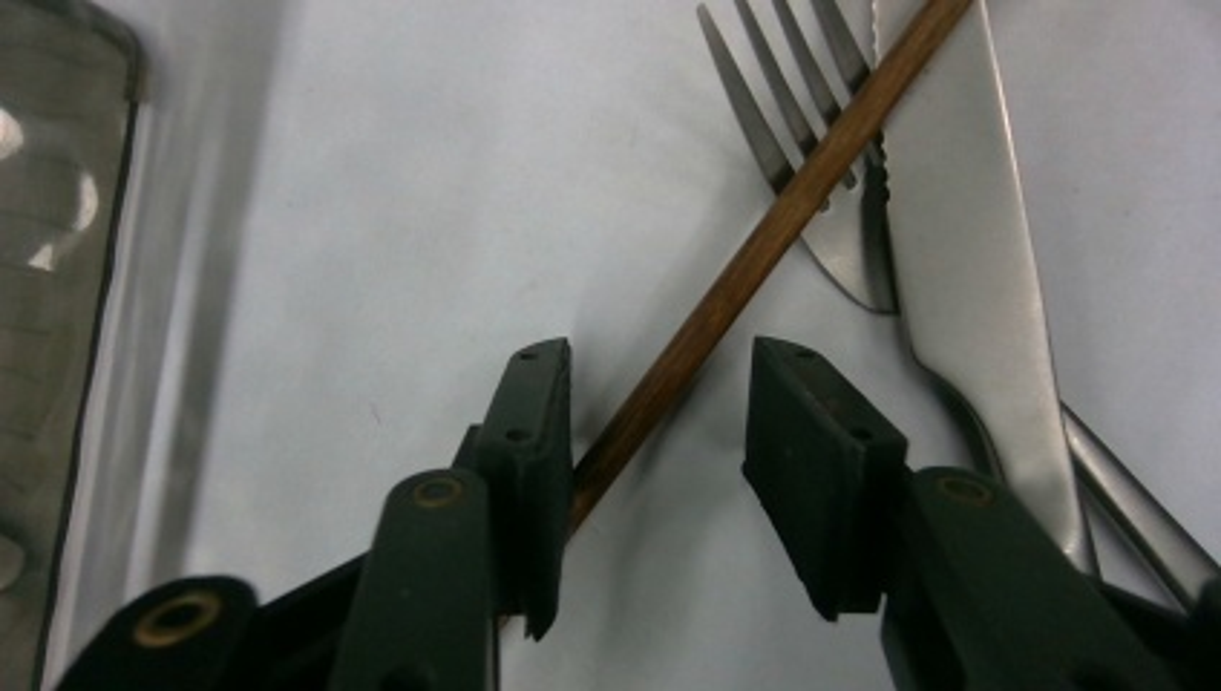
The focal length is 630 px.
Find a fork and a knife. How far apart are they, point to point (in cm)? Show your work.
Fork: pixel (850, 260), depth ≈ 10.7 cm
Knife: pixel (963, 217), depth ≈ 10.0 cm
Offset across the image ≈ 1.7 cm
Depth offset = 10.7 − 10.0 = 0.7 cm
Straight-line distance = √(offset across the image² + depth offset²) = √(1.7² + 0.7²) = 1.8 cm
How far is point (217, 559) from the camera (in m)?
0.121
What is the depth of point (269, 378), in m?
0.118
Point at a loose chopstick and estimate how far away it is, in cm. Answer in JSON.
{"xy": [750, 260], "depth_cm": 10.5}
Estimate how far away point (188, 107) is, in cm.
11.6
